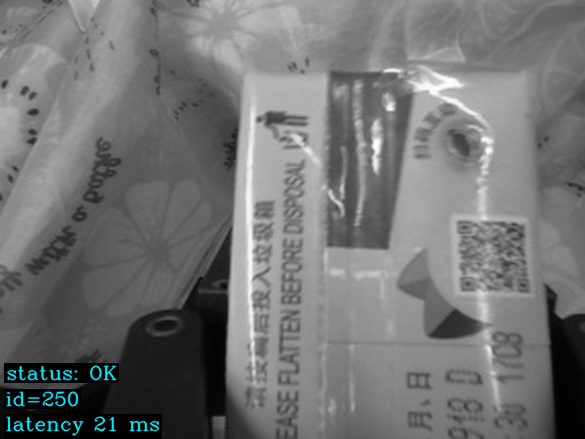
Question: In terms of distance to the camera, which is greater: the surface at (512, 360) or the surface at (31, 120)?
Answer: the surface at (31, 120)

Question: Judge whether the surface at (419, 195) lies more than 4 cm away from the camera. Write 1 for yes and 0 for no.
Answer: 1

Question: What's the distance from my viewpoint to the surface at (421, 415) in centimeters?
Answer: 6.1 cm

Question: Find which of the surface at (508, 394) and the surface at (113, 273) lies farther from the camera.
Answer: the surface at (113, 273)

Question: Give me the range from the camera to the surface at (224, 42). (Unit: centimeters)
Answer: 11.7 cm

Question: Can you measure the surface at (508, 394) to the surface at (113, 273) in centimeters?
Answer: 8.9 cm

